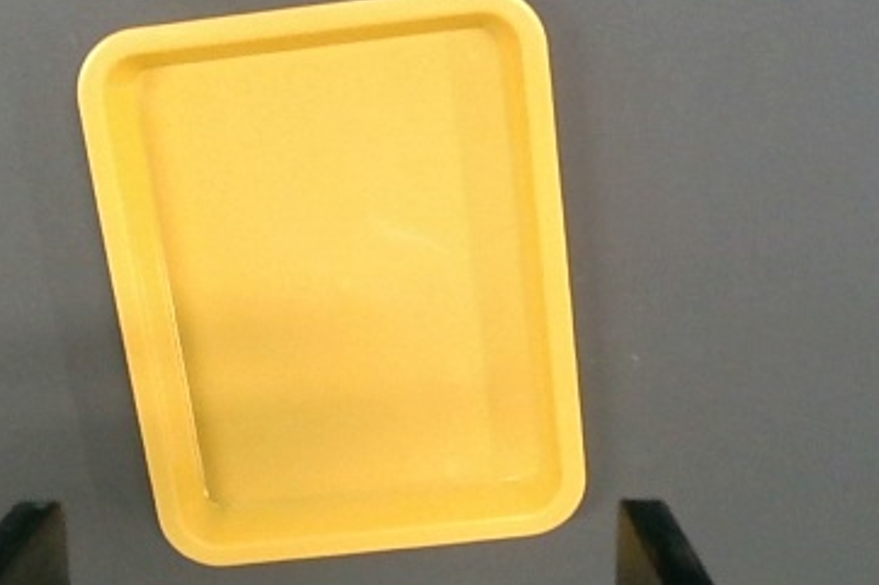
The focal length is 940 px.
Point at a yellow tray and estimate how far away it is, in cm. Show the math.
Location: (326, 175)
Edge pixels: (305, 9), (369, 549)
Span in the image = √((369 - 305)² + (549 - 9)²) = 544 px
True span ≈ 33.2 cm
Depth = focal length × true span / span in the image = 940 × 33.2 / 544 = 57.4 cm
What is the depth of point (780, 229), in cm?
56.4
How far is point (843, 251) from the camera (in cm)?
56.5
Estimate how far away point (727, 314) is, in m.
0.57
